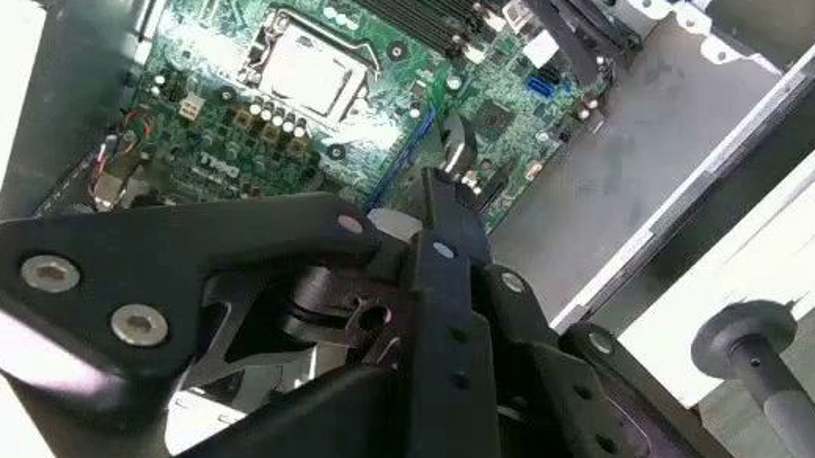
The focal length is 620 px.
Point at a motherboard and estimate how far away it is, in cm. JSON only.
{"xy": [321, 49], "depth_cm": 35.4}
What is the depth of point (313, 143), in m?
0.392
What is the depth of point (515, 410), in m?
0.099
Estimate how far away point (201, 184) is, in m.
0.409
